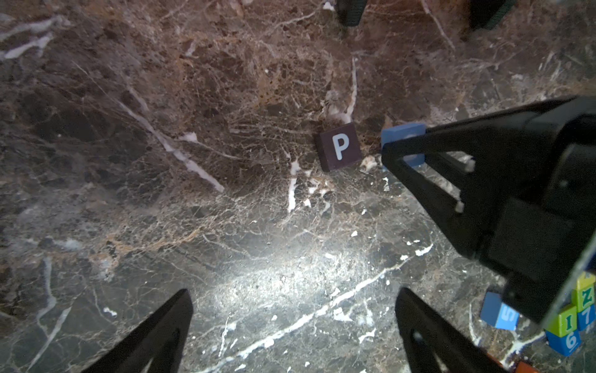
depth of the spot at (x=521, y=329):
253 millimetres
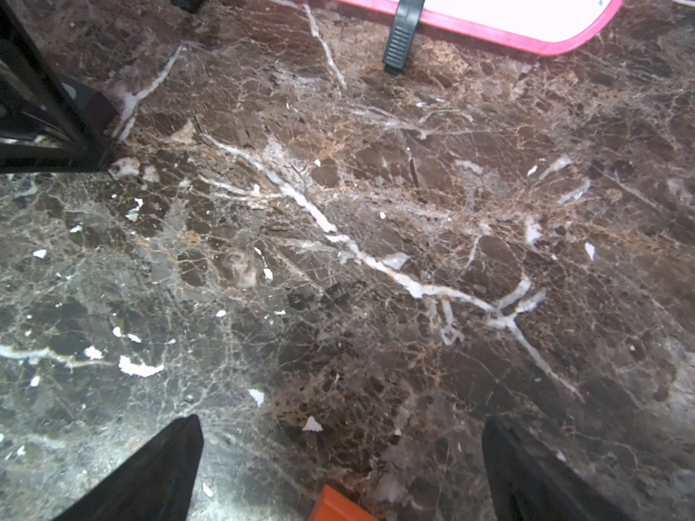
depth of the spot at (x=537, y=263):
156 millimetres
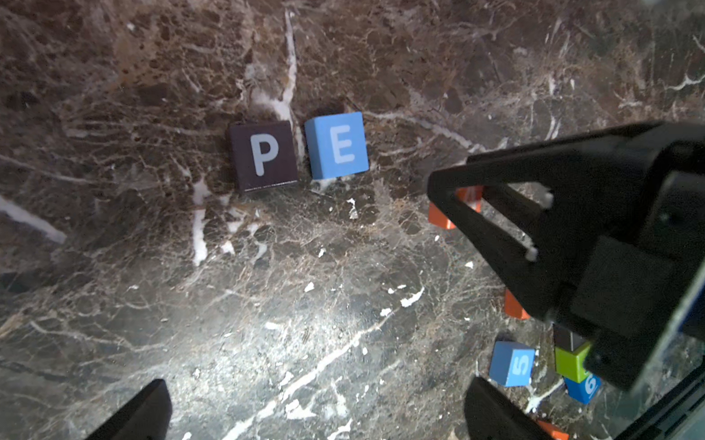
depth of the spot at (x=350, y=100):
178 millimetres
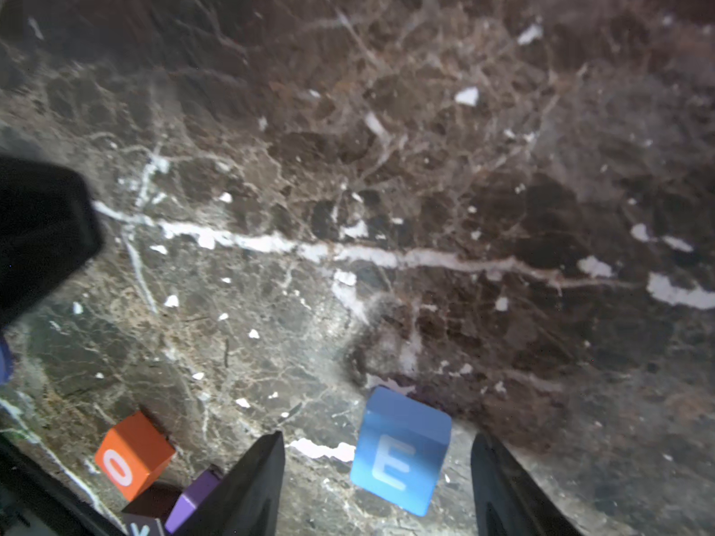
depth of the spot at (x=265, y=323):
127 millimetres
